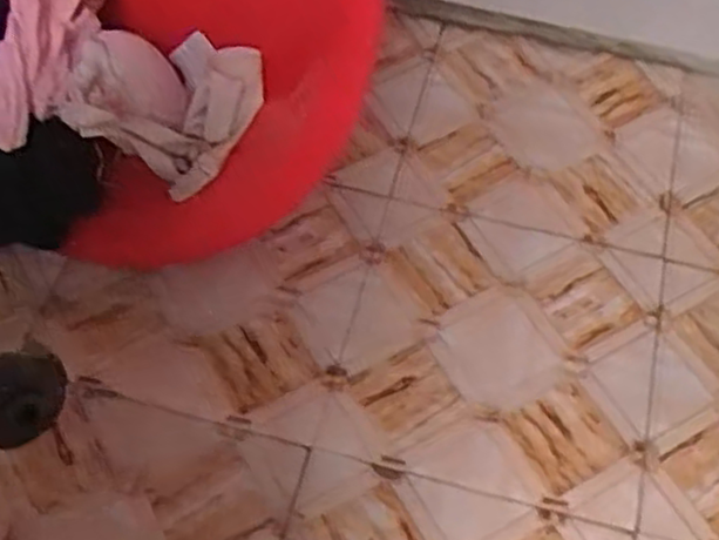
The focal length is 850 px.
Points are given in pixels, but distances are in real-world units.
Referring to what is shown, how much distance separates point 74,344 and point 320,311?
24.2cm

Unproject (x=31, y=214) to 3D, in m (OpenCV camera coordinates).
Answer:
(-0.318, -0.054, 0.832)

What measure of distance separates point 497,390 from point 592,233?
0.733 ft

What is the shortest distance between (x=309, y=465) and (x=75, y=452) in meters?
0.21

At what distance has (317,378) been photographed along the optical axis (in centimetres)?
81.8

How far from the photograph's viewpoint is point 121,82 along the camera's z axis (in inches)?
32.09

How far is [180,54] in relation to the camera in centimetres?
88.9

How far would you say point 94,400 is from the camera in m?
0.80

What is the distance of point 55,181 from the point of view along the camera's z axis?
81.6 centimetres

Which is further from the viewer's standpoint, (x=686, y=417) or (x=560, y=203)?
(x=560, y=203)

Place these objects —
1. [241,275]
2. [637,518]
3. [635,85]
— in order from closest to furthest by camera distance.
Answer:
1. [637,518]
2. [241,275]
3. [635,85]

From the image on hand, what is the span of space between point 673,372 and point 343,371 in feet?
1.06

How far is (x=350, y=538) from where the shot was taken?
2.427 feet

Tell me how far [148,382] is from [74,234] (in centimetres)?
16.7

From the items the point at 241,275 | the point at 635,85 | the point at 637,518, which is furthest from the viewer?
the point at 635,85

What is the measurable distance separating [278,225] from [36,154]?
0.792ft

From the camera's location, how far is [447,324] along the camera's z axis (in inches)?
33.29

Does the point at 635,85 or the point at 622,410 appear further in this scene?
the point at 635,85

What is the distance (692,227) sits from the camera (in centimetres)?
92.0

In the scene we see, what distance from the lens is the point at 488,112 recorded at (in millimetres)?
993

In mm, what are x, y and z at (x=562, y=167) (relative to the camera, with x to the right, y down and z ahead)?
(230, -116, 968)

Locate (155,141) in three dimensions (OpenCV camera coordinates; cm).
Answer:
(-18.6, -11.7, 78.4)

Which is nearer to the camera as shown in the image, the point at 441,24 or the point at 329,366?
the point at 329,366
